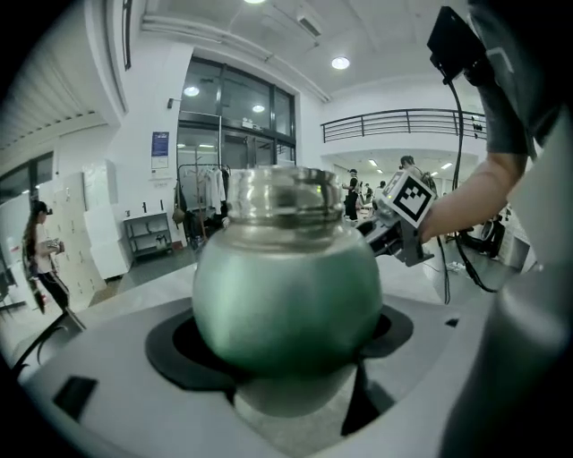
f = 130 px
Given point (175, 203) and point (325, 115), return the one closer to the camera.
point (175, 203)
Could you check which is nearer to the camera, point (323, 132) or point (169, 247)?
point (169, 247)
Depth estimate for point (187, 168), please. Answer in m.
2.20
Compute the depth of point (172, 237) in camera coordinates. Answer in m.
2.16
Q: distance between point (175, 203) and point (323, 132)? Answer in m.
5.87
How far are point (169, 247) and point (187, 168) from each other? Answer in m.
1.52
